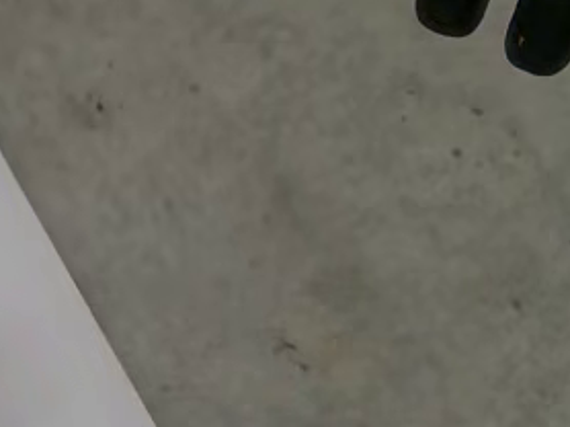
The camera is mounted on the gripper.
> What's the camera depth reading for pixel (163,214)?
It's about 53.7 centimeters away.
> Work out how far pixel (126,15) is from the camera's viewpoint.
Depth: 53.0 centimeters.
> Measure the straight-line distance from pixel (126,15) to pixel (345,9).
roughly 14.4 centimeters
> How far is pixel (87,335) from pixel (171,389)?
Around 7.0 centimeters, point to point.
> Depth reading at pixel (171,389)?
Roughly 54.6 centimeters.
> Could you work out the distance between pixel (163,214) and pixel (11,306)?
It's about 12.2 centimeters.
> Along the viewing direction, how far away is pixel (197,124)?
About 52.8 centimeters from the camera.
> What is the depth value of pixel (87,335)?
52.0 centimeters.
